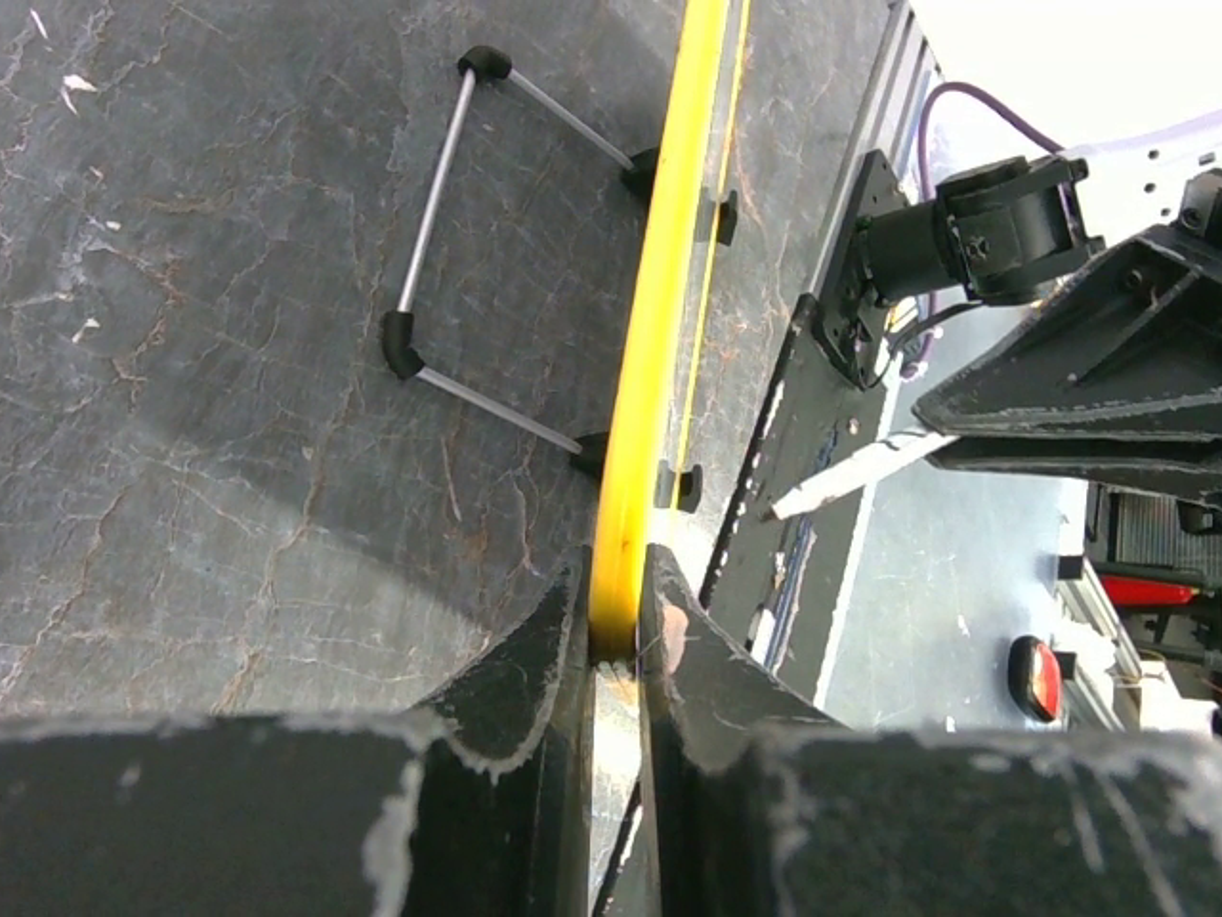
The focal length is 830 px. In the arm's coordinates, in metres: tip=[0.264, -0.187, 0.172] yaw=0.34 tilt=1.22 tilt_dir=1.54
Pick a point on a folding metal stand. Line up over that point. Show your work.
Folding metal stand: at (485, 65)
Where the gripper would land: (260, 589)
Error right in the picture ≈ 0.074 m
Error up in the picture ≈ 0.222 m
Picture right, in the arm's axes = (cos(yaw), sin(yaw)) = (cos(0.34), sin(0.34)) = (0.943, 0.333)
Picture up, in the arm's axes = (-sin(yaw), cos(yaw)) = (-0.333, 0.943)
Move = error right * picture right + error up * picture up = 0.074 * (0.943, 0.333) + 0.222 * (-0.333, 0.943) = (-0.004, 0.234) m
Goal = tip + move = (0.264, -0.187) + (-0.004, 0.234) = (0.260, 0.047) m
Length of the move = sqrt((-0.004)^2 + 0.234^2) = 0.234 m
Lined up before moving (within 0.02 m)? 0.234 >= 0.02, so no
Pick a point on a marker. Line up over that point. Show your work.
Marker: at (913, 444)
Where the gripper would land: (260, 589)
Error right in the picture ≈ 0.120 m
Error up in the picture ≈ 0.038 m
Picture right, in the arm's axes = (cos(yaw), sin(yaw)) = (cos(0.34), sin(0.34)) = (0.943, 0.333)
Picture up, in the arm's axes = (-sin(yaw), cos(yaw)) = (-0.333, 0.943)
Move = error right * picture right + error up * picture up = 0.120 * (0.943, 0.333) + 0.038 * (-0.333, 0.943) = (0.101, 0.076) m
Goal = tip + move = (0.264, -0.187) + (0.101, 0.076) = (0.365, -0.111) m
Length of the move = sqrt(0.101^2 + 0.076^2) = 0.126 m
Lined up before moving (within 0.02 m)? 0.126 >= 0.02, so no
